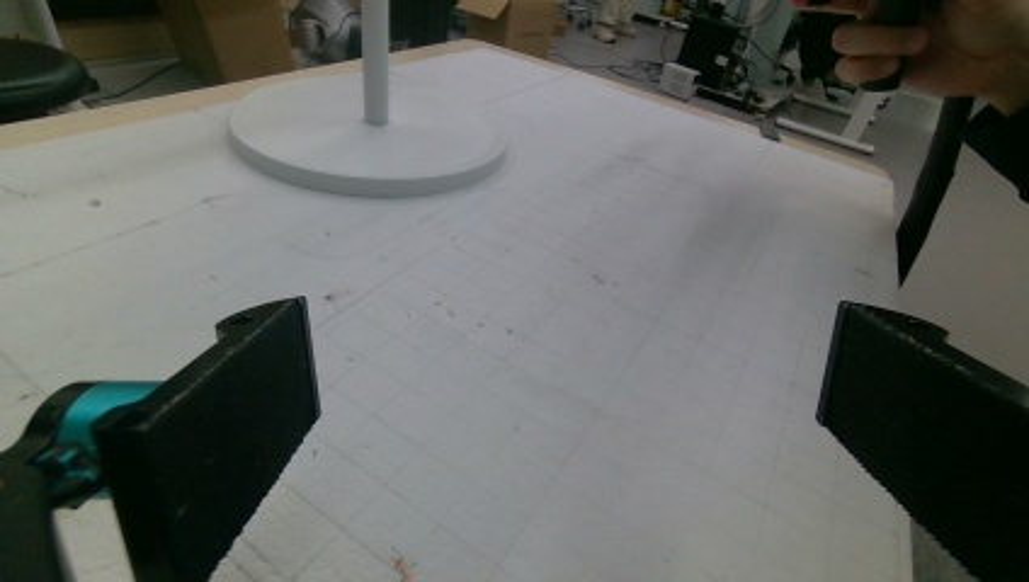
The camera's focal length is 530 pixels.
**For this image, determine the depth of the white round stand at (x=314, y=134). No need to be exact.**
377 mm.

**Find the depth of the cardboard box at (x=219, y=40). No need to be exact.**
1866 mm.

